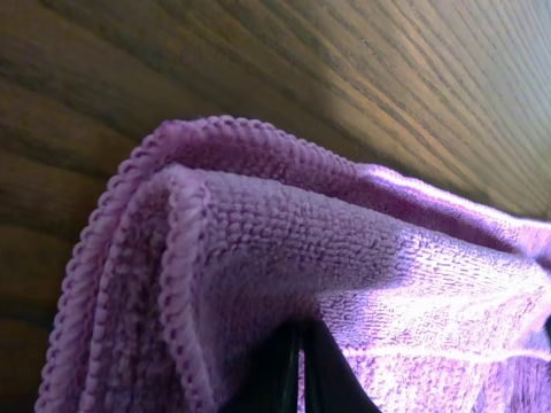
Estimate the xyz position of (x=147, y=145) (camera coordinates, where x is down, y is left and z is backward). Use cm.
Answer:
(-1.1, 2.2, -6.7)

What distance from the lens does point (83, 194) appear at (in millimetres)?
65

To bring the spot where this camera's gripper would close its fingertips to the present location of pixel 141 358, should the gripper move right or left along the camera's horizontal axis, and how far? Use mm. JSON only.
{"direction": "left", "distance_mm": 29}

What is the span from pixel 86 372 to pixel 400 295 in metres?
0.09

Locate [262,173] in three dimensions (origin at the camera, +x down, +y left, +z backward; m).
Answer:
(-0.007, 0.003, -0.083)

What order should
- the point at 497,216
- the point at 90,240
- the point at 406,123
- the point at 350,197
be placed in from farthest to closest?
the point at 497,216, the point at 406,123, the point at 350,197, the point at 90,240

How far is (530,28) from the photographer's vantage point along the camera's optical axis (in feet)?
0.61

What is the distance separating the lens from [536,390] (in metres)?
0.22

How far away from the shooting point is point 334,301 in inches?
3.87

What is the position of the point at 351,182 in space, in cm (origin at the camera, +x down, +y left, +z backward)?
(-0.6, -2.1, -10.0)

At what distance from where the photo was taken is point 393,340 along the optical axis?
0.405 feet

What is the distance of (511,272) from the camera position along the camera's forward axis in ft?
0.49

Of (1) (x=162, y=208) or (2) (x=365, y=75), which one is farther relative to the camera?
(2) (x=365, y=75)

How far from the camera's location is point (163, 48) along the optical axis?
70 millimetres

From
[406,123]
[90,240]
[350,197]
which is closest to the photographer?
[90,240]

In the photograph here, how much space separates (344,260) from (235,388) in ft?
0.12

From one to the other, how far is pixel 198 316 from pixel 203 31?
55mm

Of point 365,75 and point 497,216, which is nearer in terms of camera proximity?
point 365,75

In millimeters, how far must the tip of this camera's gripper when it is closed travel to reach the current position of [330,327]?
12

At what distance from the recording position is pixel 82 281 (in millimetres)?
63

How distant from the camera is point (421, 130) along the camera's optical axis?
5.15 inches

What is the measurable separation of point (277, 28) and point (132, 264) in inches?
2.36

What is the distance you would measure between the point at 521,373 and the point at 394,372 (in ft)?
0.45

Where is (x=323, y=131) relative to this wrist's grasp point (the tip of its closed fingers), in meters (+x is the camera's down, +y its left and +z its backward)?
(-0.054, -0.008, -0.004)

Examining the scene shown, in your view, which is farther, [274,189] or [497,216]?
[497,216]

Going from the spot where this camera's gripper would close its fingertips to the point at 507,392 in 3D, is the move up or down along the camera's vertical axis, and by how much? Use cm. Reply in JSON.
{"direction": "down", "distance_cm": 7.3}
